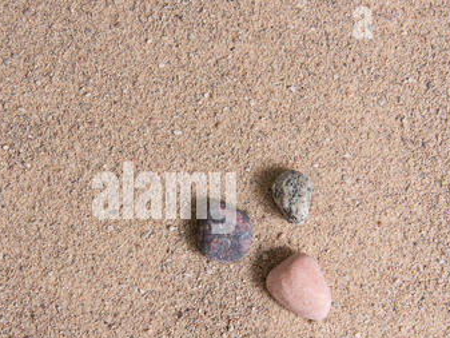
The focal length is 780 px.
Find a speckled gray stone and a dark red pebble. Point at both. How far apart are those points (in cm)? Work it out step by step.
Speckled gray stone: pixel (293, 195), depth ≈ 34.5 cm
Dark red pebble: pixel (226, 239), depth ≈ 34.4 cm
Difference across the image ≈ 3.5 cm
Depth difference = 34.5 - 34.4 = 0.1 cm
Distance = sqrt(difference across the image^2 + depth difference^2) = sqrt(3.5^2 + 0.1^2) = 3.5 cm
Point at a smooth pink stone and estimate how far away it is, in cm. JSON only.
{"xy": [301, 287], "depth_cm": 34.2}
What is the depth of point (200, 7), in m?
0.359
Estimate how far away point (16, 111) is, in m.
0.357
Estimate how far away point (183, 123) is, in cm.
35.6
